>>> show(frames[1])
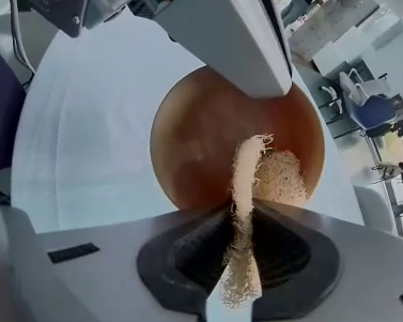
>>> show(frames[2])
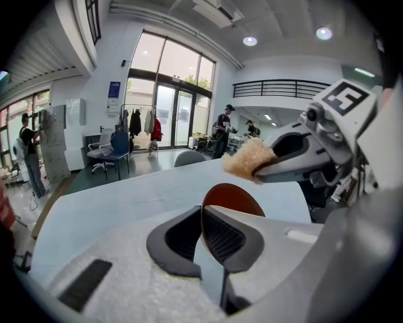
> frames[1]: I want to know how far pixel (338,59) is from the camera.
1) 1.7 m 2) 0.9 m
1
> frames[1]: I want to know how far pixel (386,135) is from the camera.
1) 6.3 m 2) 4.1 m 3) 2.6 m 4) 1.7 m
4
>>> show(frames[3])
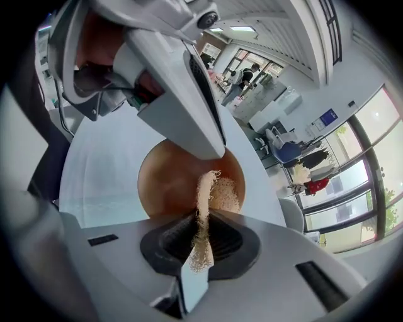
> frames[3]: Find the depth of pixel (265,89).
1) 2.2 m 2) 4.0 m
1
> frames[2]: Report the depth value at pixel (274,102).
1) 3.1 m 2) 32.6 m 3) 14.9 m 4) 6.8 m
1
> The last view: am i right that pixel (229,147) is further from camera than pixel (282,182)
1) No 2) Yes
1
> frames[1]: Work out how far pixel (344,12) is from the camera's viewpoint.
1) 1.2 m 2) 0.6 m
1
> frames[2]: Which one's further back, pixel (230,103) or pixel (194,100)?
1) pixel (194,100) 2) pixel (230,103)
2
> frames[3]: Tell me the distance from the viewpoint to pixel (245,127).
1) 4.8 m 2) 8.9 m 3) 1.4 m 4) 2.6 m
4
